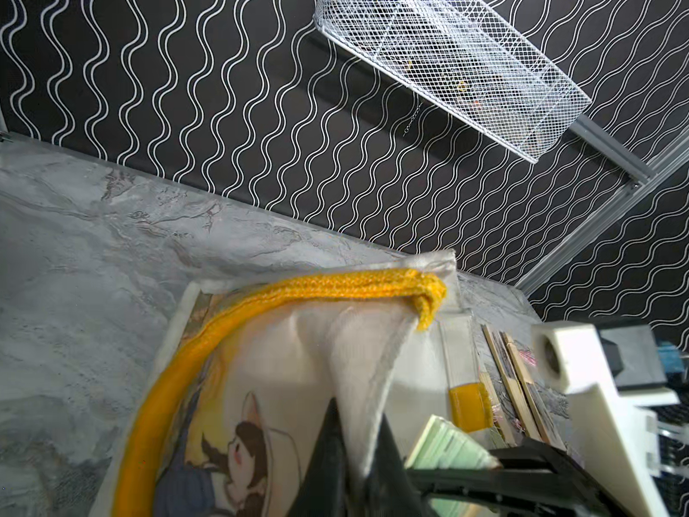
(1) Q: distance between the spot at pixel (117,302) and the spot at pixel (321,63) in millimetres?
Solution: Around 395 millimetres, point to point.
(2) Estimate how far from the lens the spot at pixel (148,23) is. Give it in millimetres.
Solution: The camera is 377 millimetres from the spot at pixel (148,23).
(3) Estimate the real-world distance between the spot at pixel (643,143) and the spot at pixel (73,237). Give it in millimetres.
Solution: They're about 992 millimetres apart.
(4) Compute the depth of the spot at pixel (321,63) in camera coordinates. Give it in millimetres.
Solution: Looks like 425 millimetres.
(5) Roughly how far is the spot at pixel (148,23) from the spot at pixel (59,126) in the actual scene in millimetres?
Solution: Around 203 millimetres.
